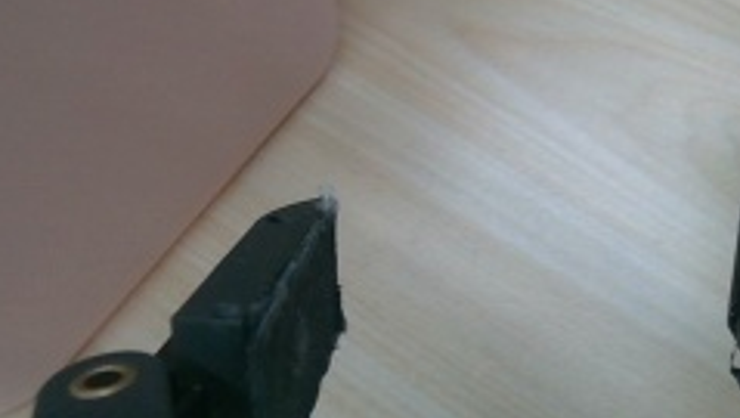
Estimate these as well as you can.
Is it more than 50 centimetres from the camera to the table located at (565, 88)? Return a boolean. false
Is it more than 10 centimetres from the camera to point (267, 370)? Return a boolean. false
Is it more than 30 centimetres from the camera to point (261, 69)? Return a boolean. false
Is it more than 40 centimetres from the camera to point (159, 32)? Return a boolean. false
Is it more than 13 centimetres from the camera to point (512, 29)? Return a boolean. true
